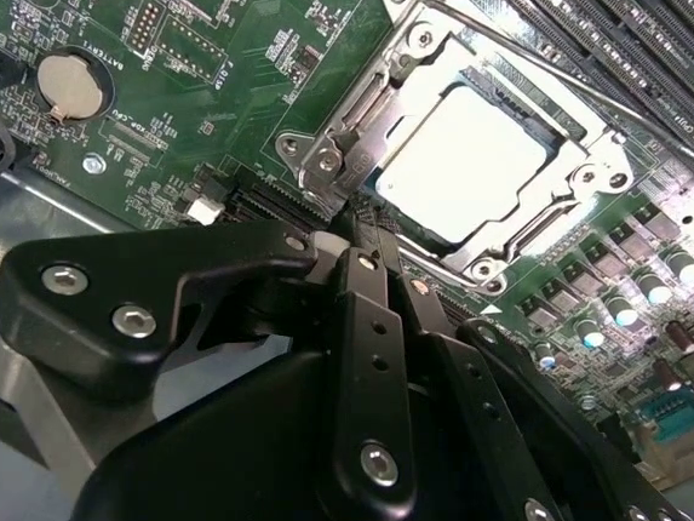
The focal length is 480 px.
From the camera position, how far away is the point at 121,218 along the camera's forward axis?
0.176 m

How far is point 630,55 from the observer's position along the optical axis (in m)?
0.137

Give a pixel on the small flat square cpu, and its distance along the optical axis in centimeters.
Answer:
[465, 162], 15.1 centimeters

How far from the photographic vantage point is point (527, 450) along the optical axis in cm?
7.9

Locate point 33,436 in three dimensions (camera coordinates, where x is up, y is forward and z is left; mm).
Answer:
(-26, 68, 46)

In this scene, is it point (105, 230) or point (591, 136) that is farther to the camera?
point (105, 230)

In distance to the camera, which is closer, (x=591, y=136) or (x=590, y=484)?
(x=590, y=484)

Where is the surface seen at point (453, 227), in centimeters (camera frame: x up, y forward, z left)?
(1.1, 16.5, -3.6)

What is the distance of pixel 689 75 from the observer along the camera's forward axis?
0.141 m

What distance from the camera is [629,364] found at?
0.209 metres

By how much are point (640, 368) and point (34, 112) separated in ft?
0.838

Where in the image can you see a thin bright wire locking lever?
(514, 46)

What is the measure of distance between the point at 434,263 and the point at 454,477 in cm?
11.0

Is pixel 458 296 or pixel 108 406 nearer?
pixel 108 406

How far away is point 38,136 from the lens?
0.159 meters

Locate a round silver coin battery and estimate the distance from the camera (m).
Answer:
[73,82], 0.142 m

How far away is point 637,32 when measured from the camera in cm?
13.3

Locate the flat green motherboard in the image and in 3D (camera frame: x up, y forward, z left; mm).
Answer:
(200, 102), at (50, 151, 47)

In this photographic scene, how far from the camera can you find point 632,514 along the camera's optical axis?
0.079 m

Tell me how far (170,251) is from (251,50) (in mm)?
82
